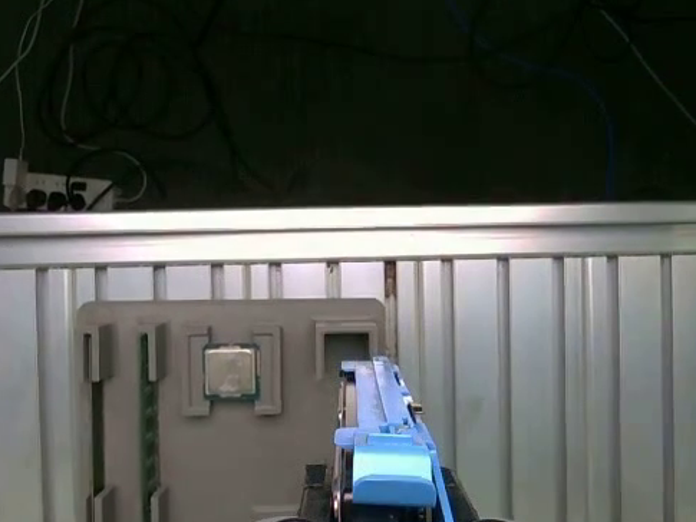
Give me the depth of the point at x=346, y=138. Measure in mm. Number only.
1226
Need the closer of the point at x=93, y=167 and the disk @ x=381, y=399 to the camera.
disk @ x=381, y=399
What's the z-distance of the ribbed aluminium table @ x=612, y=393 from the camera, in mm? Number only.
402
Determine whether the grey plastic fixture tray @ x=226, y=479 is positioned at a distance of less than 600 millimetres from the camera.
yes
